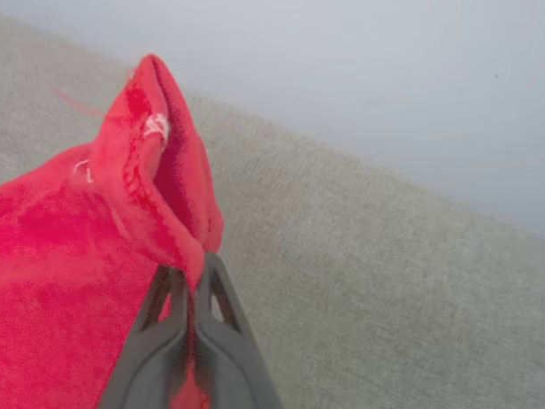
depth of the point at (287,253): 0.260 m
dist the point at (248,170) to the point at (343,246): 0.073 m
the point at (418,362) distance to camera: 0.247 m
distance camera to the point at (362,272): 0.264 m
